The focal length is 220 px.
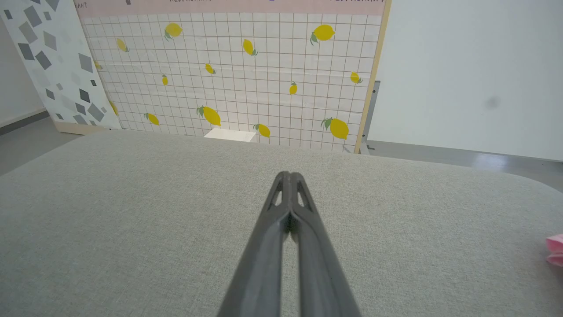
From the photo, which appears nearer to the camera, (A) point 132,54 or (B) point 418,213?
(B) point 418,213

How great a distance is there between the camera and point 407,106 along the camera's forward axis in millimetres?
976

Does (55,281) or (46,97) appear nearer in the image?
(55,281)

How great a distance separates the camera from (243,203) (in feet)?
0.997

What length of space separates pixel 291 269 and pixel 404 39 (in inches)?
38.67

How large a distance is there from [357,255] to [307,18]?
77.9 centimetres

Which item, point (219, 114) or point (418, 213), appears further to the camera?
point (219, 114)

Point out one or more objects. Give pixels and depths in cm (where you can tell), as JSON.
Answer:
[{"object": "plain white wall", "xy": [462, 65], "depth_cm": 84.7}, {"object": "garment", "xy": [555, 250]}]

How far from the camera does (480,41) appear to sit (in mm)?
792

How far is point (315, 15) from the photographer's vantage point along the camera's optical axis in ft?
2.413

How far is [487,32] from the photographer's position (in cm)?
77.3

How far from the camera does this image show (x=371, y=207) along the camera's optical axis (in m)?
0.301

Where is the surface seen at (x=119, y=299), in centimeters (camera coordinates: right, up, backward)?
(-15.6, -13.6, -20.0)

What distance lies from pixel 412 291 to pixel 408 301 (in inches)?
0.46

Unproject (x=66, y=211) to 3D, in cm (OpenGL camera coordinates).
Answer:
(-30.0, -7.5, -28.9)

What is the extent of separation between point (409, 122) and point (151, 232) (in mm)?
1095

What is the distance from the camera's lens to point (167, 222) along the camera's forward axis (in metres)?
0.273

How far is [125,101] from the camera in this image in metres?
1.091
